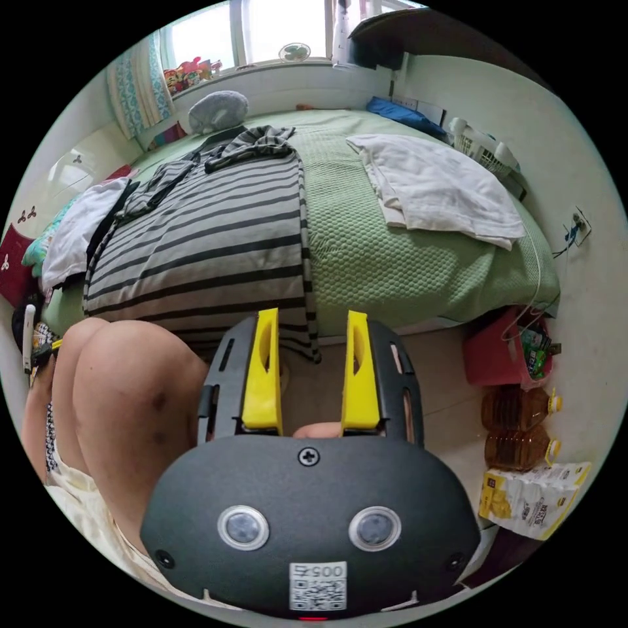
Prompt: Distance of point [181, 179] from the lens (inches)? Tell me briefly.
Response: The range from the camera to point [181, 179] is 11.7in.

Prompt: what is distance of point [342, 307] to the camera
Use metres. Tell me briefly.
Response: The distance from the camera to point [342, 307] is 0.210m.

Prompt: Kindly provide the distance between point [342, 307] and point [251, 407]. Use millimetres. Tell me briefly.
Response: The estimated distance from point [251, 407] to point [342, 307] is 164mm.

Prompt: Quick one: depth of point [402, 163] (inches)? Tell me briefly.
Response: The distance from the camera to point [402, 163] is 8.5in.

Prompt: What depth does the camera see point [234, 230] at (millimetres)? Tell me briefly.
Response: Seen from the camera, point [234, 230] lies at a depth of 192mm.

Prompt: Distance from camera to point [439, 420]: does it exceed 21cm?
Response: Yes.

